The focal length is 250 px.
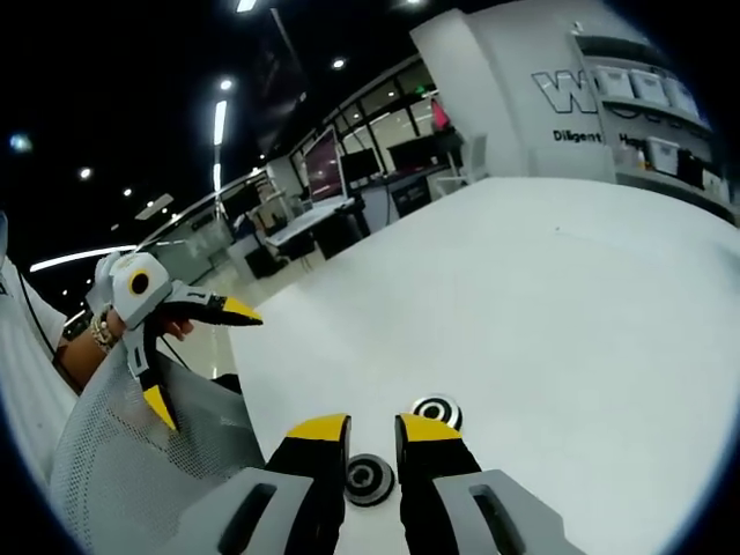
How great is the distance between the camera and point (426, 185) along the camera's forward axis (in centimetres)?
211.6

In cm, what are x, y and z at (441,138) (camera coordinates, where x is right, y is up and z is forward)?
(66.3, 152.2, 198.7)

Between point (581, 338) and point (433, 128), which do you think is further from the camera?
point (433, 128)

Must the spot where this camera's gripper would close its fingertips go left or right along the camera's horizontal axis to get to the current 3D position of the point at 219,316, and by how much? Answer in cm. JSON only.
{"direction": "left", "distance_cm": 17.1}

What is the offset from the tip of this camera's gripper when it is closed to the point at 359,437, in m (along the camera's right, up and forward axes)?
(-0.017, -0.067, 0.065)

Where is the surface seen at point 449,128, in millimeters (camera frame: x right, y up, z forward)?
(724, 1573, 1877)

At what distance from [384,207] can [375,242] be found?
156.3 cm

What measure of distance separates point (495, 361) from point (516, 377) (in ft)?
0.095

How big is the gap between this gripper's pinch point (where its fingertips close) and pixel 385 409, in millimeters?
96

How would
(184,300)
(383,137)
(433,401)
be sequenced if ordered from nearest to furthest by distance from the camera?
(433,401) < (184,300) < (383,137)

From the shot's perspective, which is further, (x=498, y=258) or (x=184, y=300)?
(x=498, y=258)

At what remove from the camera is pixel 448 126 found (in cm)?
187.1

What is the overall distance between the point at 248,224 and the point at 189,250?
2054mm

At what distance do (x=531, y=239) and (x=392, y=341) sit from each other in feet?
1.053

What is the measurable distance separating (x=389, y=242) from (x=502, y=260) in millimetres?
300

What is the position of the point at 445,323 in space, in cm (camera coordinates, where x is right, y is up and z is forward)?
(8.7, -3.6, 28.3)

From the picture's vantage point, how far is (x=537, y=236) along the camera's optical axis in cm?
37.7

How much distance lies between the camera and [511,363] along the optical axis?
0.199m

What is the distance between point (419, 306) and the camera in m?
0.328

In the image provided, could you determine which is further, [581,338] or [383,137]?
[383,137]

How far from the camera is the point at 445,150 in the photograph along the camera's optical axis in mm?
2048

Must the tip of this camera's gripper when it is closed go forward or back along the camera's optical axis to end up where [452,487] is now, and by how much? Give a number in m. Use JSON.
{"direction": "back", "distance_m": 0.078}

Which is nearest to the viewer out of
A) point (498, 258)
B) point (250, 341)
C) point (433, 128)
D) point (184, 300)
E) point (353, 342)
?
point (184, 300)

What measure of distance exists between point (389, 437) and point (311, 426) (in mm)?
126

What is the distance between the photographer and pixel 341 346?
1.024 feet

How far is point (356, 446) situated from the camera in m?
0.183

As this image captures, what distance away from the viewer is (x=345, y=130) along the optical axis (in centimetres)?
377.2
